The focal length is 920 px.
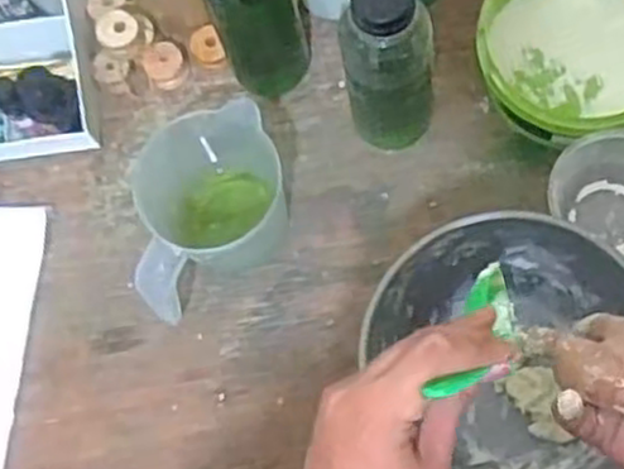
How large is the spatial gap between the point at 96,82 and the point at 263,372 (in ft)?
0.920

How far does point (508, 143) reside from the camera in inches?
28.69

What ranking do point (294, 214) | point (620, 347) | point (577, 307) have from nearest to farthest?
1. point (620, 347)
2. point (577, 307)
3. point (294, 214)

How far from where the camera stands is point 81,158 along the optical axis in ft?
2.521

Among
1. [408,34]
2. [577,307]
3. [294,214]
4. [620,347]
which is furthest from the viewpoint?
[294,214]

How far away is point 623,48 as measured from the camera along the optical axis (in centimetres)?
73.2

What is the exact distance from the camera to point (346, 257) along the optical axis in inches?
28.62

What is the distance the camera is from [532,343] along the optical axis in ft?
1.827

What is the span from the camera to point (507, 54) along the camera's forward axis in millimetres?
750

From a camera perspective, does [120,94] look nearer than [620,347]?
No

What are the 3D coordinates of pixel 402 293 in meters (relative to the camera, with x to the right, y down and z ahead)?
(0.064, 0.042, 0.645)

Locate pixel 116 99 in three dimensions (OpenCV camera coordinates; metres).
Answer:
(-0.160, -0.112, 0.783)

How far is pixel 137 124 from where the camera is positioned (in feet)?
2.584

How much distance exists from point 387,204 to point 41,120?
10.94 inches

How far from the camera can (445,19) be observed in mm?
783

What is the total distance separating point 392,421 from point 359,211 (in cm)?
33.4

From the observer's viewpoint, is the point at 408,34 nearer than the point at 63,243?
Yes

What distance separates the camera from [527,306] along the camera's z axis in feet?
2.257

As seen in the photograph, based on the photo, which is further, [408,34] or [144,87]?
[144,87]

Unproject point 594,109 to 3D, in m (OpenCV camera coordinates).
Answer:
(0.231, -0.103, 0.736)

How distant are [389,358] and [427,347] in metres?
0.023

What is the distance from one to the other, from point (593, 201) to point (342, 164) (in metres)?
0.202

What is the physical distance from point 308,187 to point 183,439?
21.7 centimetres
